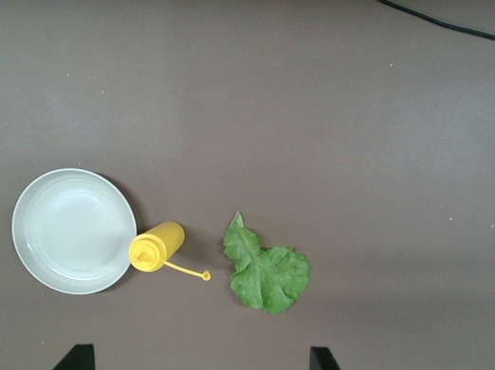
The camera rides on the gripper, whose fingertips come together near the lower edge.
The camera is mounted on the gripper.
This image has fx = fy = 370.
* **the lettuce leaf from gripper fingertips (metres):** 0.412
